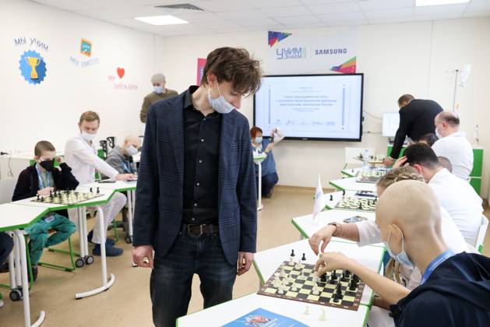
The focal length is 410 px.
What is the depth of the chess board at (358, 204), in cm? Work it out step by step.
Edge pixels: (337, 201), (375, 204)
Actual size ≈ 29.4 cm
Size in the image = √((375 − 337)² + (204 − 201)²) = 38 px
Distance = focal length × actual size / size in the image = 410 × 29.4 / 38 = 317.2 cm
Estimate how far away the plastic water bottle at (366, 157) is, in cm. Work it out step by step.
Edge pixels: (366, 148), (366, 165)
Actual size ≈ 22.7 cm
Size in the image = 165 − 148 = 17 px
Distance = focal length × actual size / size in the image = 410 × 22.7 / 17 = 547.5 cm
